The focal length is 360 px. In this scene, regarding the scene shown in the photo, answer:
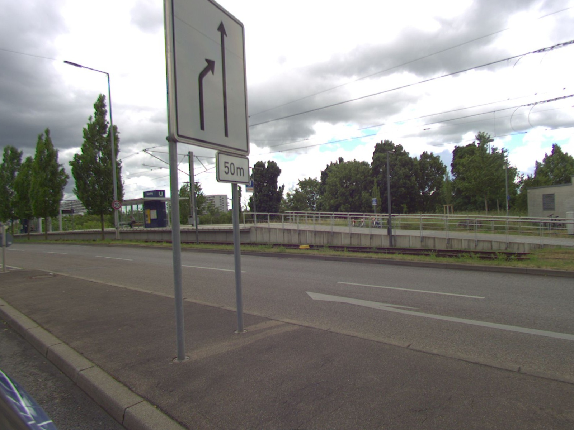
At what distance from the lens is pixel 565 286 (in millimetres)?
6856

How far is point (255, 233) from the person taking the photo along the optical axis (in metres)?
24.0

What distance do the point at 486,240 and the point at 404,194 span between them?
28.7 metres

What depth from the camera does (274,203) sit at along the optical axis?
57160 mm

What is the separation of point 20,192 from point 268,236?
2809 centimetres

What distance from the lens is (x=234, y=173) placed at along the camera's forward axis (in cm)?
417

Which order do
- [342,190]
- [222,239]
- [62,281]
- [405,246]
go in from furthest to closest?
[342,190] > [222,239] > [405,246] > [62,281]

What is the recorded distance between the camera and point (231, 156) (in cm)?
424

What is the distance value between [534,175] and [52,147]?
51.6m

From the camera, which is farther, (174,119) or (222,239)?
(222,239)

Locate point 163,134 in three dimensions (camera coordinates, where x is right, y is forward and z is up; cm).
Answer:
(-110, 325, 70)

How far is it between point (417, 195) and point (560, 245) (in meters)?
30.7

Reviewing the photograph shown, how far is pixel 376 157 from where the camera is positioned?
4279 centimetres

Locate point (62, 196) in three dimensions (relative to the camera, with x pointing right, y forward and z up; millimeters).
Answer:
(-20504, 33578, 1683)

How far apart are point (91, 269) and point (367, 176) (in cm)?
3750

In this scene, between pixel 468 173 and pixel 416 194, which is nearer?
pixel 468 173

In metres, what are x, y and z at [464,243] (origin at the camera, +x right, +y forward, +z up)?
(7.92, 15.67, -1.23)

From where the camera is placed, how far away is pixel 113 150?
24.4 meters

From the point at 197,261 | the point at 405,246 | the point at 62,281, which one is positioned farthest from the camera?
the point at 405,246

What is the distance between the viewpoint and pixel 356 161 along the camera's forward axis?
46611 millimetres

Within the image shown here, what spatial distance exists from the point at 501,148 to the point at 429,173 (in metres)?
15.6

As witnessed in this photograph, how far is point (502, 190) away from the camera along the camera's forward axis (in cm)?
2980
